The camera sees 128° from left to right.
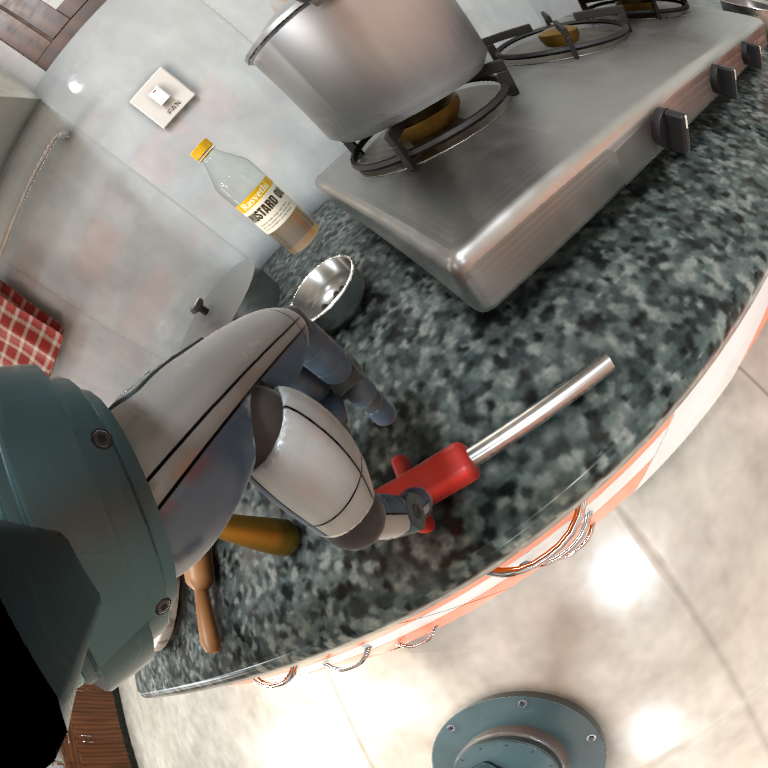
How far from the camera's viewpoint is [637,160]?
0.16 m

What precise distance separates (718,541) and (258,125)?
1.40 meters

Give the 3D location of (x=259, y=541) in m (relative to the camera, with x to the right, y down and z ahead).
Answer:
(-0.094, 0.119, 0.230)

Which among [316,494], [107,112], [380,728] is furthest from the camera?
[380,728]

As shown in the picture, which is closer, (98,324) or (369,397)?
(369,397)

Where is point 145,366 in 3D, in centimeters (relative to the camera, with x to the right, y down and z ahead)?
(-51.7, -3.8, 62.0)

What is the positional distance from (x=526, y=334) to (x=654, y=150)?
190mm

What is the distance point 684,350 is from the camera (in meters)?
0.15

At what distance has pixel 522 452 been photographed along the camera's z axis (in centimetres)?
19.1

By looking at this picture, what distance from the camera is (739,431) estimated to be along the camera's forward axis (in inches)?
23.50

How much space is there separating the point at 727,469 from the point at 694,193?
0.91 m

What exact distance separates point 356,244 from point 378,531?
391 millimetres

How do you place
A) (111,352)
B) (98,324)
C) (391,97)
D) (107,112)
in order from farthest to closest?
1. (111,352)
2. (98,324)
3. (107,112)
4. (391,97)

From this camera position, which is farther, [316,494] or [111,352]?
[111,352]

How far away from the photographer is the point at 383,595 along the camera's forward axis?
0.20 metres

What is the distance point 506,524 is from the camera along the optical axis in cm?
17.8

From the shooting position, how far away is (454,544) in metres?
0.19

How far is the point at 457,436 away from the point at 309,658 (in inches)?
8.68

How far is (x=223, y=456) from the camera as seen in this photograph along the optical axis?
0.06m

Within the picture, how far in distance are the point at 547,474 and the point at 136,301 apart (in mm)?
705

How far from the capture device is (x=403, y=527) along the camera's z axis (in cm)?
12.1

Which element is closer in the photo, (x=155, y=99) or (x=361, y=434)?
(x=361, y=434)

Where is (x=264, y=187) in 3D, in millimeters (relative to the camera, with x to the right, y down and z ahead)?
(-173, -285, 421)
